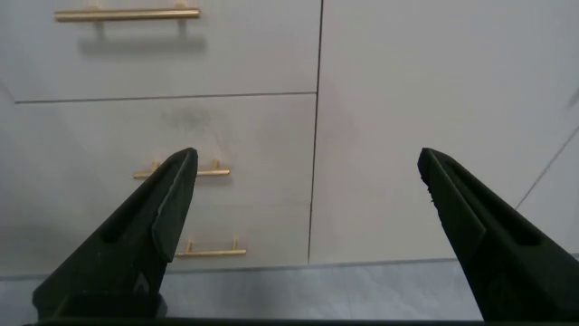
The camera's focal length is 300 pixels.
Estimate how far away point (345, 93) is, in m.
0.399
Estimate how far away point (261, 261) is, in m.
0.701
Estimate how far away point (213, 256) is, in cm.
65.7
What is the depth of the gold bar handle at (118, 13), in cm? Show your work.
Real span ≈ 14.1 cm
Opposite edges: (54, 15), (200, 12)
Span in the image = sqrt((200 - 54)^2 + (15 - 12)^2) = 146 px
Depth = focal length * real span / span in the image = 300 * 14.1 / 146 = 29.0 cm
